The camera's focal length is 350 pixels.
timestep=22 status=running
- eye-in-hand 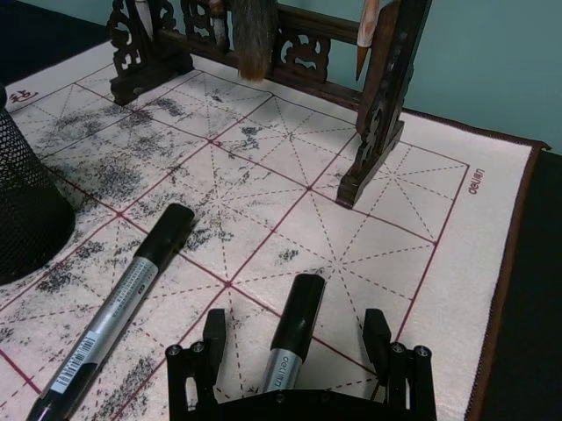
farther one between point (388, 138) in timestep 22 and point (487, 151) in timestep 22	point (487, 151) in timestep 22
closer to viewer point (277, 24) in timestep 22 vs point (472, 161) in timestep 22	point (277, 24) in timestep 22
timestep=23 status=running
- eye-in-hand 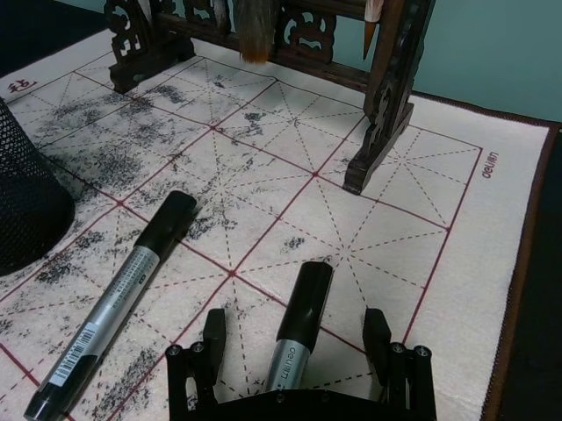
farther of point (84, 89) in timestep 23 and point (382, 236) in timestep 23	point (84, 89) in timestep 23
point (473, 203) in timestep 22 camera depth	26 cm
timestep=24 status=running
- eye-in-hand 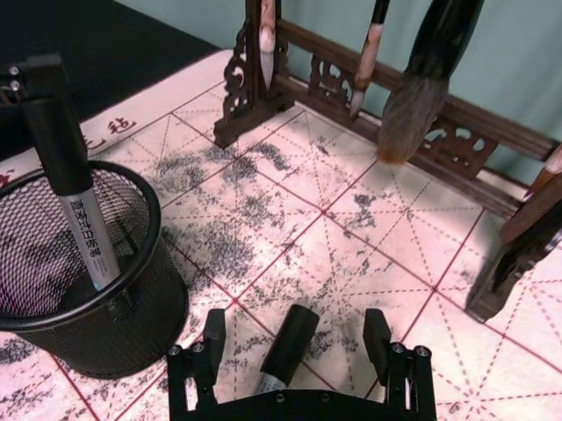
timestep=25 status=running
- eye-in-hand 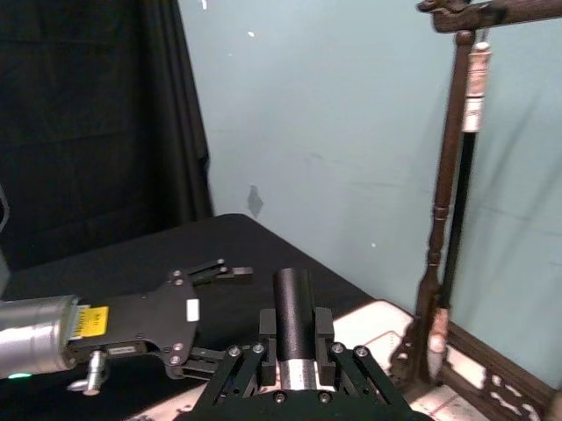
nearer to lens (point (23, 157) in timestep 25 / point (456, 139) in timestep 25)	point (456, 139) in timestep 25
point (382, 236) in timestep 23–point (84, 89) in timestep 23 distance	31 cm
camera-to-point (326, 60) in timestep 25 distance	46 cm
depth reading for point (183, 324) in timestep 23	18 cm
